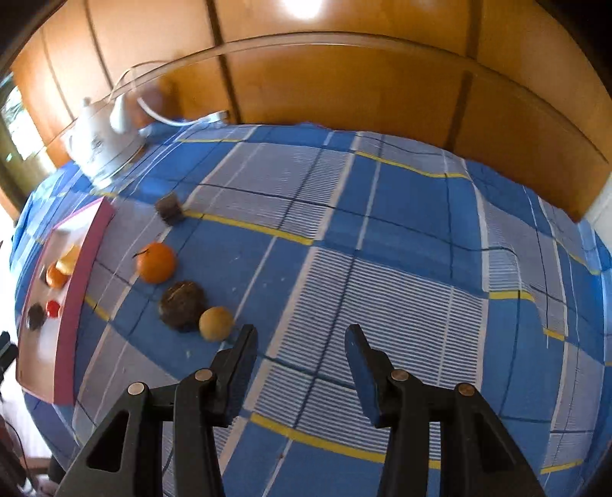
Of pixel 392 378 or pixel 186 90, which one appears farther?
pixel 186 90

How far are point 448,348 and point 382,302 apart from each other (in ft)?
0.233

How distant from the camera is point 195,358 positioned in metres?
0.168

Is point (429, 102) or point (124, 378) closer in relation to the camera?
point (124, 378)

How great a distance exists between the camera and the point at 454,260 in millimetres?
194

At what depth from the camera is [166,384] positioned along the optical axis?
0.156m

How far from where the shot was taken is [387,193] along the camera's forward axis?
24.3 centimetres

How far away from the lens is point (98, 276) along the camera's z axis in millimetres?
217

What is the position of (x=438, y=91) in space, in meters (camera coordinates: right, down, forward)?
(0.199, -0.254, 0.226)

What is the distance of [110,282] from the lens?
211mm

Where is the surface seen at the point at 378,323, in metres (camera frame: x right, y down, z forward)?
(0.061, 0.045, 0.174)

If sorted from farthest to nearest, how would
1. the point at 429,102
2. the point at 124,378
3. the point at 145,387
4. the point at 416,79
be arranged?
the point at 429,102 → the point at 416,79 → the point at 124,378 → the point at 145,387

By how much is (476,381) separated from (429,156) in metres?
0.289

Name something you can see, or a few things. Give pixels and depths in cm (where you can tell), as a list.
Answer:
- cloth (402,267): 19.6 cm
- tray (78,283)
- dark brown fruit (181,304): 17.2 cm
- tan round fruit (215,323): 16.4 cm

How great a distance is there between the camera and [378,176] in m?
0.258

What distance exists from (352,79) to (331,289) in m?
0.312

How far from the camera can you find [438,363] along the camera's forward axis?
0.151 m

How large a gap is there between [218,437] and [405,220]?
25.9 centimetres
